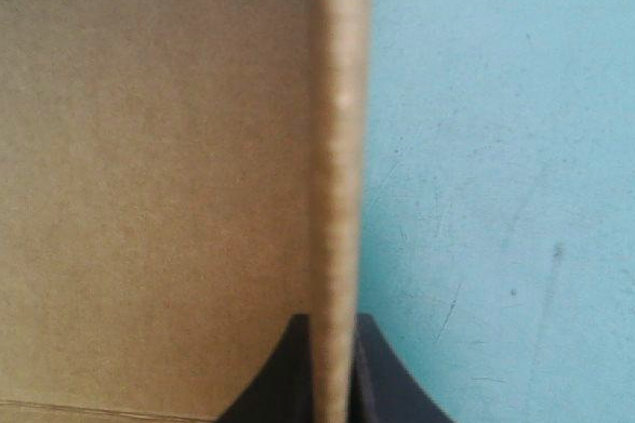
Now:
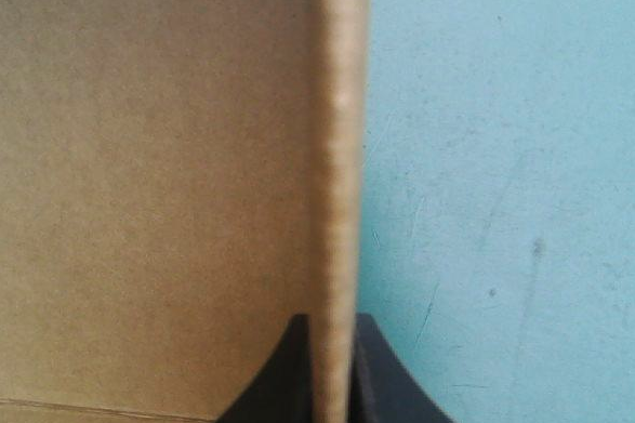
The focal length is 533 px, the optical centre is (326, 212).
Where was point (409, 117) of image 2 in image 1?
[439, 125]
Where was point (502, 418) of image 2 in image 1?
[519, 411]
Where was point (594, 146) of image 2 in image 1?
[615, 158]
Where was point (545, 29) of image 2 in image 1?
[571, 47]
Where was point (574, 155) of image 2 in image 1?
[596, 166]
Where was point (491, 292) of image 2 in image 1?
[512, 292]
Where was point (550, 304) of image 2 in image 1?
[568, 306]
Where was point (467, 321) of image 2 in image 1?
[488, 319]
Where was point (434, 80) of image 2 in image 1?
[464, 92]
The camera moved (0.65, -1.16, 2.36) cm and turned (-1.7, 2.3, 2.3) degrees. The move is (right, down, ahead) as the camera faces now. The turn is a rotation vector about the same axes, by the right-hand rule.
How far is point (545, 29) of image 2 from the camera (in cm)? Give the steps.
In image 1: (571, 47)
Lens distortion: small
Without the rotation = (571, 47) rotated by (1.7, -2.3, -2.3) degrees = (541, 23)
Disparity in y = 23 - 29 = -6 px, too small to triangulate
Estimated depth ≈ 33.6 cm
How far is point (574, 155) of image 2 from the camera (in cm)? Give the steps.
In image 1: (596, 166)
Lens distortion: small
Without the rotation = (596, 166) rotated by (1.7, -2.3, -2.3) degrees = (568, 141)
Disparity in y = 141 - 155 = -14 px
Pixels from centre = 141 - 212 = -71 px
Depth = (focal length · move down - pixels from centre · move ahead) / disparity = (533 · (-1.16) - (-71) · 2.36) / (-14) = (-618.28 - (-167.56)) / (-14) = -450.72 / (-14) = 32.2 cm
